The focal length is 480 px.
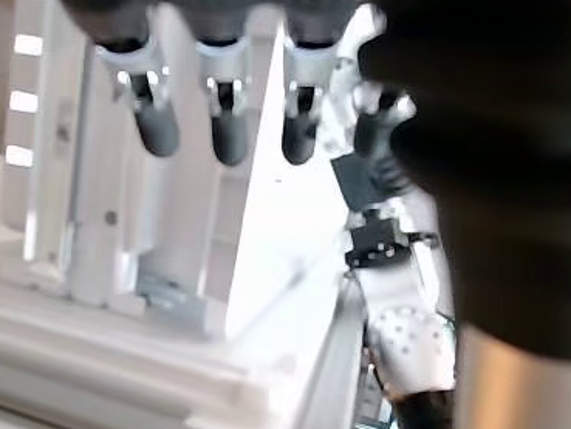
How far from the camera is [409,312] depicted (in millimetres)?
403

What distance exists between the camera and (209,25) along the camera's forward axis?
135 millimetres

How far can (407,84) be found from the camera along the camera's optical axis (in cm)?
6.7

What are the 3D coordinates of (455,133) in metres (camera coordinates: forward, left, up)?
(0.064, -0.021, 0.010)

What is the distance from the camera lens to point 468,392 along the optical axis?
0.079 m

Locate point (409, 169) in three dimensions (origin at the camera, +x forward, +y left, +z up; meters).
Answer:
(0.071, -0.017, 0.006)

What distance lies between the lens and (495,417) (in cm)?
7.5

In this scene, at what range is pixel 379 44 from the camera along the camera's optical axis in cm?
6.8

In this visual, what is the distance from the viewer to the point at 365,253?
0.422 m

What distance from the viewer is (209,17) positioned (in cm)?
13.0

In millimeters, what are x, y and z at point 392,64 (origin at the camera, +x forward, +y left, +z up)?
(67, -14, 19)

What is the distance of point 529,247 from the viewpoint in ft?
0.199
